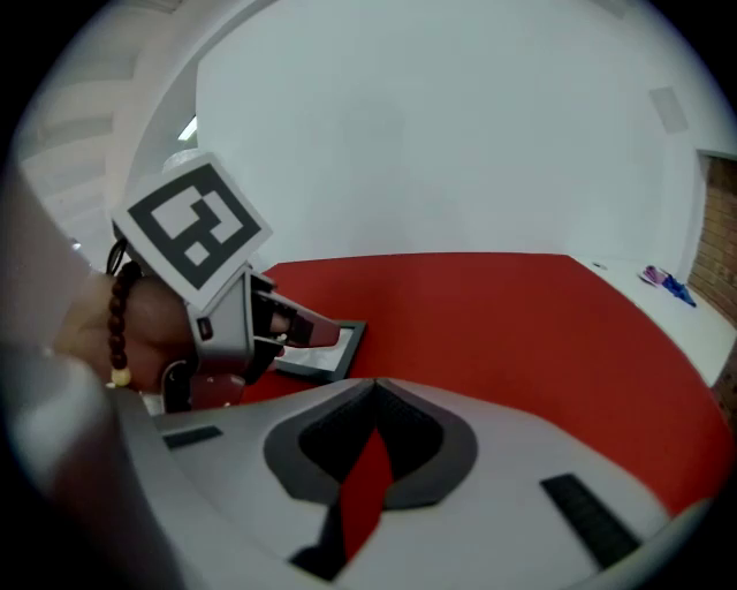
The range from the camera to the point at (264, 166) is 549 millimetres.
From the lens, the point at (424, 403) is about 69 millimetres away.
Checking the point at (417, 181) against the point at (349, 337), the one with less depth is the point at (349, 337).
Of the point at (469, 337) and the point at (455, 377), the one farther from the camera is the point at (469, 337).
